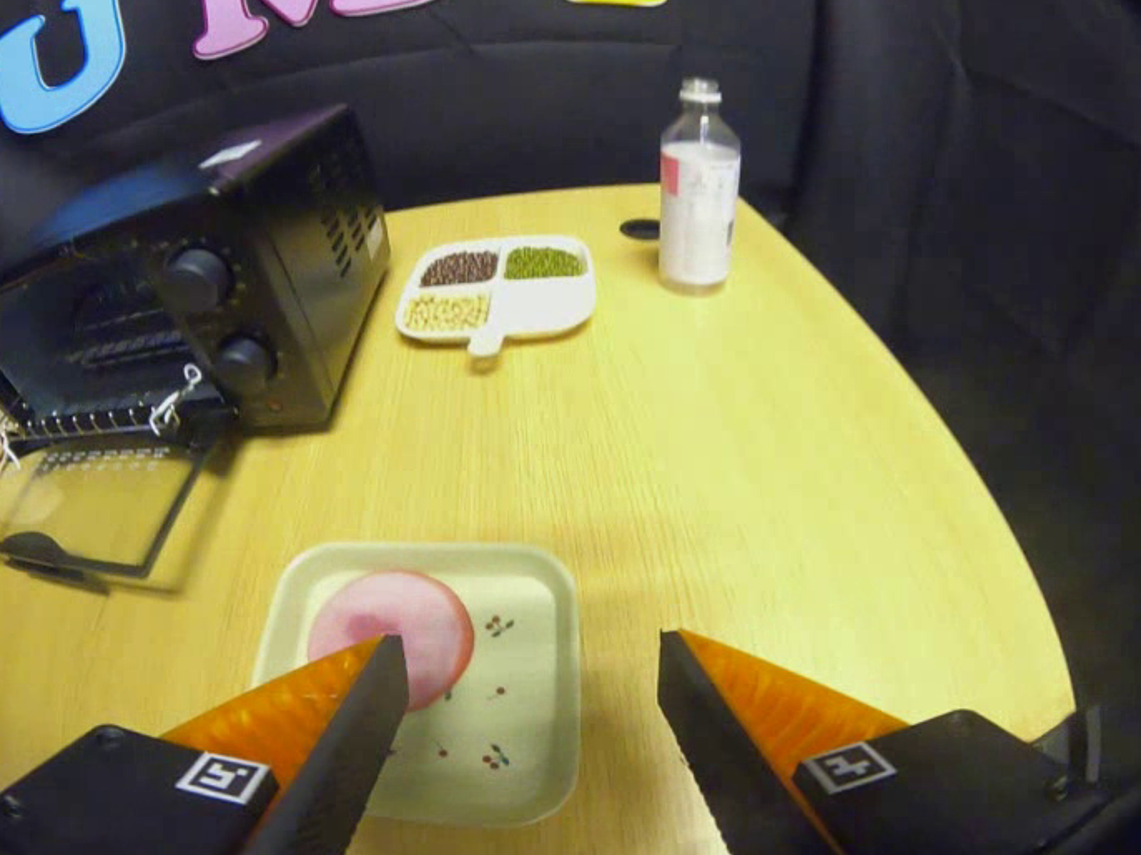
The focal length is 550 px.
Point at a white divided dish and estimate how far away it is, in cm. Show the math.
Location: (576, 305)
Endpoints: (399, 305), (593, 289)
Apparent size = sqrt((593 - 399)^2 + (305 - 289)^2) = 195 px
Real size: about 15.3 cm
Distance = focal length * real size / apparent size = 550 * 15.3 / 195 = 43.2 cm
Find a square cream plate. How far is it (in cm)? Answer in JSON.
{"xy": [534, 672], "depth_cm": 21.6}
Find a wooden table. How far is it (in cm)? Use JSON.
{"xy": [742, 471], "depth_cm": 28.0}
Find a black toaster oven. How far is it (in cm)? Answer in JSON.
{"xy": [193, 286], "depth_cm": 23.5}
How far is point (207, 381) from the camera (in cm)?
30.8
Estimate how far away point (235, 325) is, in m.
0.271
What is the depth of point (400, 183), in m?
0.696
